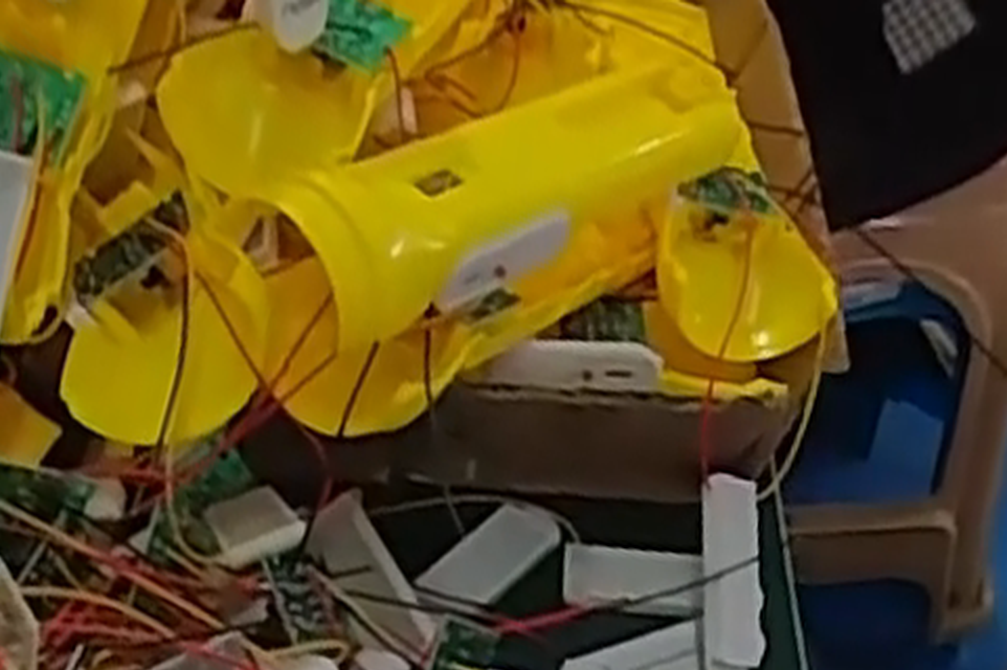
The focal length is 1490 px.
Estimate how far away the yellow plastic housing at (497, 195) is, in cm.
41.1
